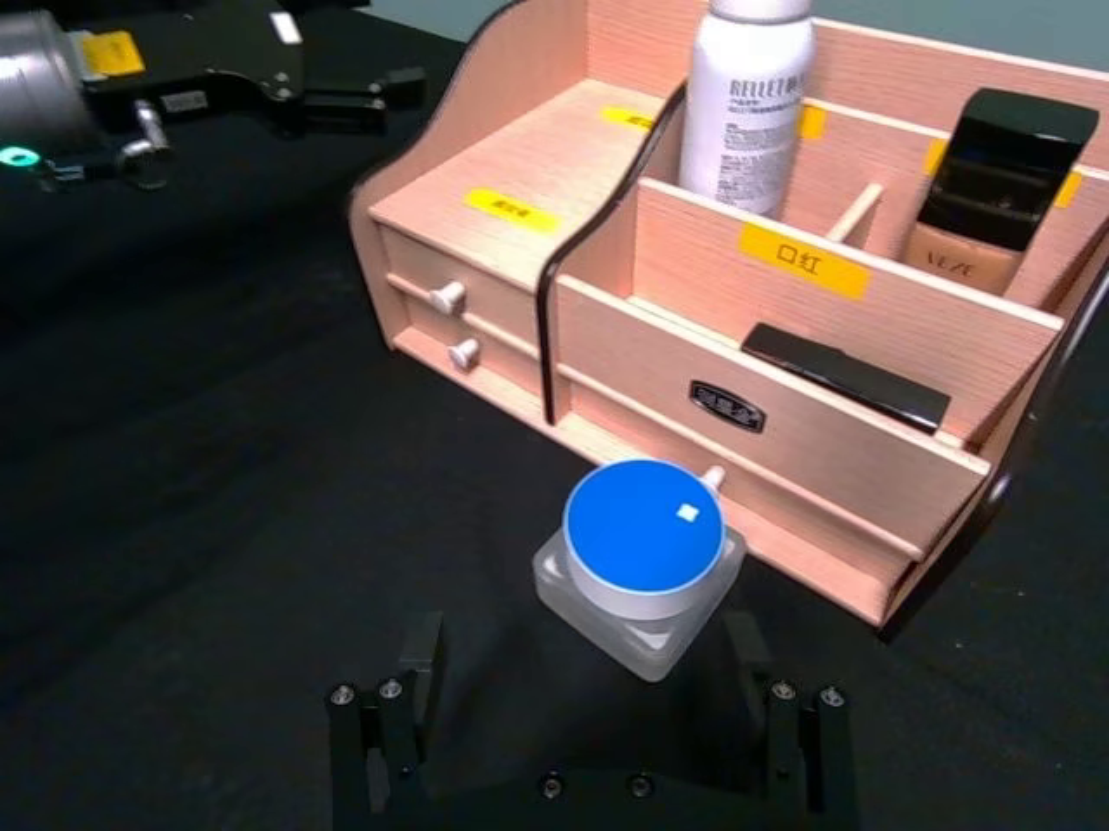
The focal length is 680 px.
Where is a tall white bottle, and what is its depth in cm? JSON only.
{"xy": [745, 104], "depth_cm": 24.5}
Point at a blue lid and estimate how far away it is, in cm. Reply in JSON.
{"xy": [640, 563], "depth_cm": 22.0}
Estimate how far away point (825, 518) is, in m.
0.255
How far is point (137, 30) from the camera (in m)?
0.308
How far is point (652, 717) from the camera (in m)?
0.240
